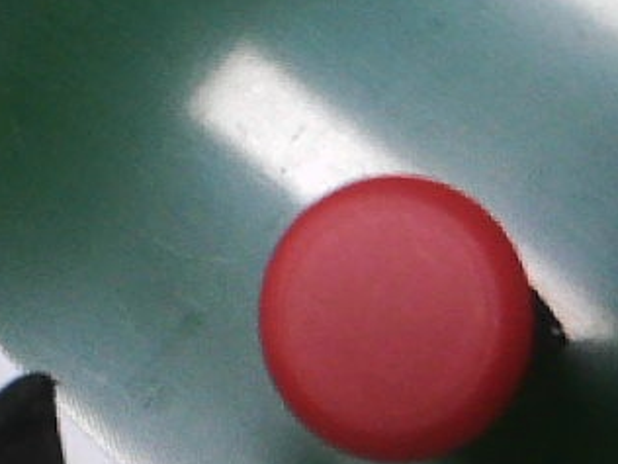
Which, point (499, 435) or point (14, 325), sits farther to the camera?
point (14, 325)

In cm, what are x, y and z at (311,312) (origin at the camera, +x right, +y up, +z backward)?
(0.0, -1.0, -12.0)

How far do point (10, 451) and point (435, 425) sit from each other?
1.85 inches

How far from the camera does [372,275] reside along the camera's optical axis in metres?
0.12

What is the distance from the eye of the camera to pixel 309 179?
8.08 inches

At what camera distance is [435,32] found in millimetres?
202

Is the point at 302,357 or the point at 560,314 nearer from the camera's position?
the point at 302,357

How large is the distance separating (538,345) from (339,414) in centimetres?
8.1

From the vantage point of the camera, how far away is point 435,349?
0.379 ft

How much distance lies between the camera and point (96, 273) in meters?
0.21

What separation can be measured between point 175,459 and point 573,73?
115 millimetres

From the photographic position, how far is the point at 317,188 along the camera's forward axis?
0.671ft

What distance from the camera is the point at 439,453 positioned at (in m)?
0.12

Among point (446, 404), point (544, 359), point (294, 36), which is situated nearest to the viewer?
point (446, 404)

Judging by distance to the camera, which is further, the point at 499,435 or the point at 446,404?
the point at 499,435

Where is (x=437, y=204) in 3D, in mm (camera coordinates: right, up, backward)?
(16, 3, -119)

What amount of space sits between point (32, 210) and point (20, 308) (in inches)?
0.86

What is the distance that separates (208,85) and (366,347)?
4.37 inches

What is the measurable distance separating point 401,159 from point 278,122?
2.9 centimetres

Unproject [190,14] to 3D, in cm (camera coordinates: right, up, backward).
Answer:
(-2.7, 4.9, -21.8)

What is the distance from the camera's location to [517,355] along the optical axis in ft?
0.38

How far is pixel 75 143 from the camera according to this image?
22.0 centimetres

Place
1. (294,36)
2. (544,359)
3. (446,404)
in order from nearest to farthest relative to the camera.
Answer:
(446,404) < (544,359) < (294,36)
